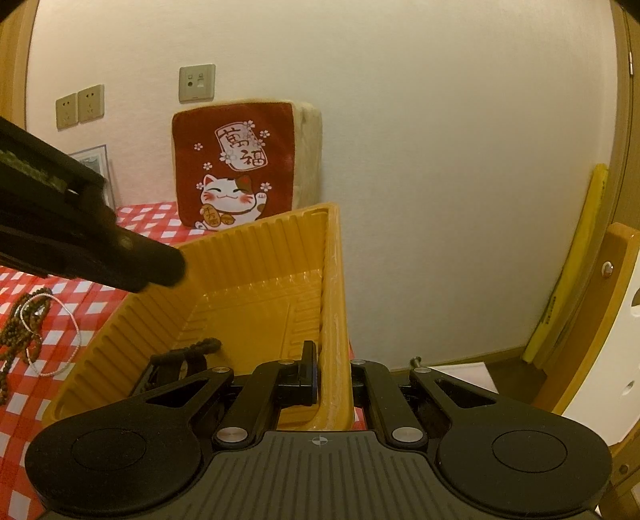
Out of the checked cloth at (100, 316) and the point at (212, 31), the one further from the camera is the point at (212, 31).
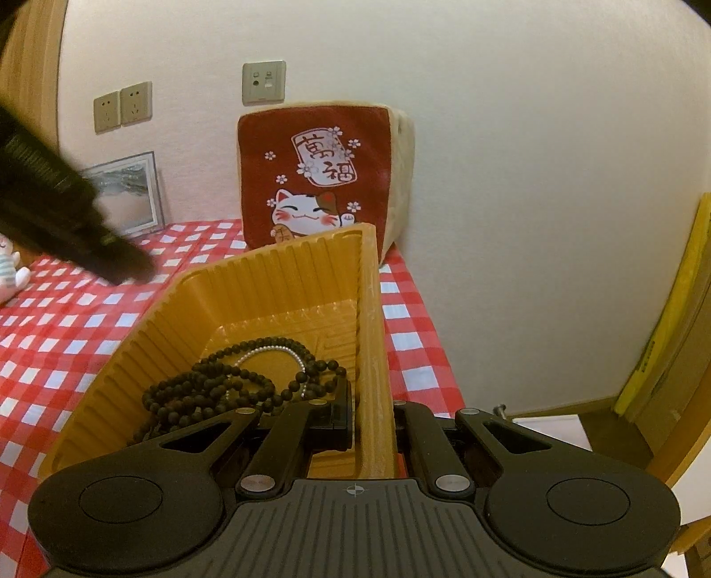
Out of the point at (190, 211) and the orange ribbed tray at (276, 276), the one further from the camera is the point at (190, 211).
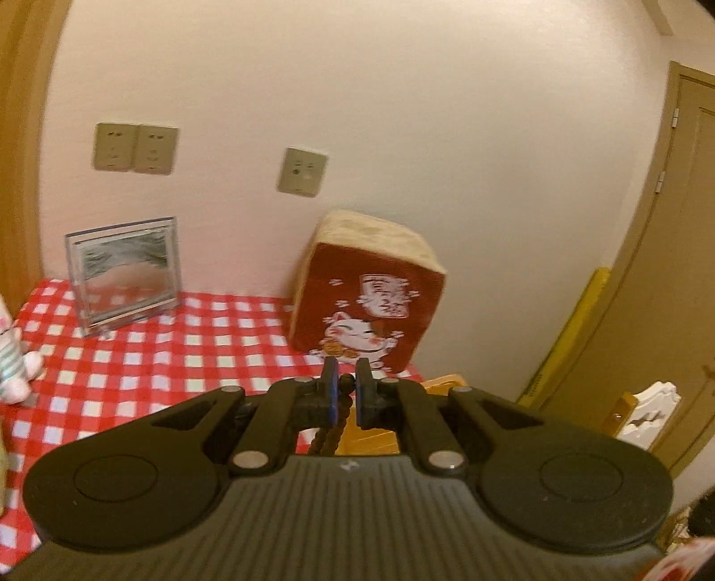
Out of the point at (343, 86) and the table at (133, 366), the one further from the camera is the point at (343, 86).
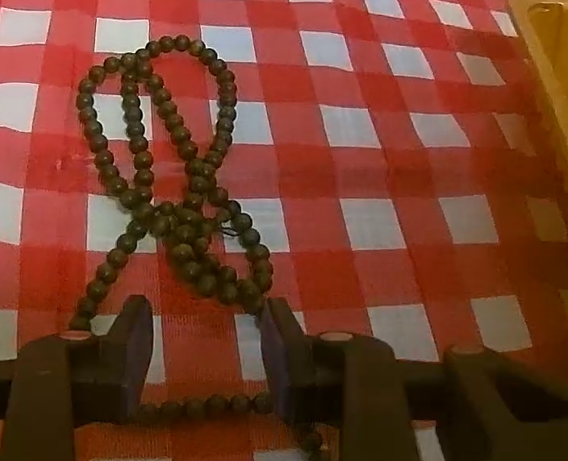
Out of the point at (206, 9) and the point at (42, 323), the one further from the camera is the point at (206, 9).
